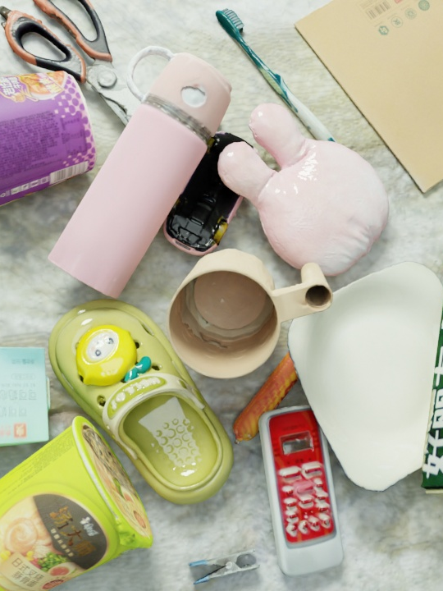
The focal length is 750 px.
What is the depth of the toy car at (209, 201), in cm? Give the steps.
Edge pixels: (244, 141), (182, 251)
True size parallel to the image plane ≈ 11.2 cm
Size in pixels = sqrt((244 - 182)^2 + (251 - 141)^2) = 126 px
Depth = focal length * true size / size in pixels = 750 * 11.2 / 126 = 66.7 cm
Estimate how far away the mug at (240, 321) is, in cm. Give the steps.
Edge pixels: (169, 306), (329, 306)
True size parallel to the image plane ≈ 12.7 cm
Size in pixels = 329 - 169 = 160 px
Depth = focal length * true size / size in pixels = 750 * 12.7 / 160 = 59.5 cm
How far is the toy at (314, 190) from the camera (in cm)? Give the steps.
Edge pixels: (225, 147), (366, 254)
True size parallel to the image plane ≈ 15.4 cm
Size in pixels = sqrt((366 - 225)^2 + (254 - 147)^2) = 177 px
Depth = focal length * true size / size in pixels = 750 * 15.4 / 177 = 65.3 cm
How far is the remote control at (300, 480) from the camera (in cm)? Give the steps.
Edge pixels: (289, 406), (313, 573)
True size parallel to the image plane ≈ 13.8 cm
Size in pixels = sqrt((313 - 289)^2 + (573 - 406)^2) = 169 px
Depth = focal length * true size / size in pixels = 750 * 13.8 / 169 = 61.2 cm
